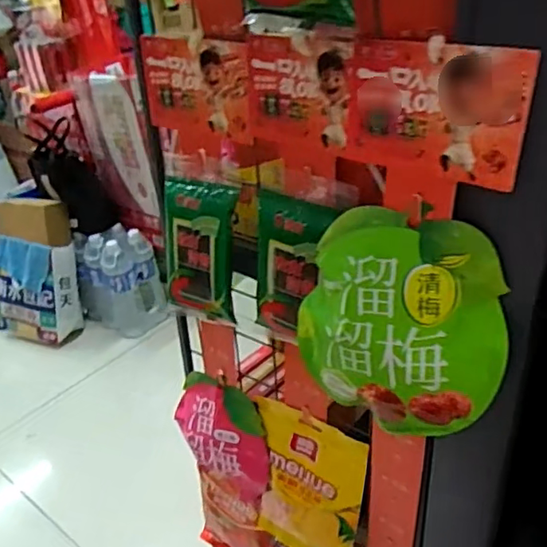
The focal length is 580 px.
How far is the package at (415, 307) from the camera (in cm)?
43.4
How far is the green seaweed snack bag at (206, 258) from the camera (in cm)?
56.5
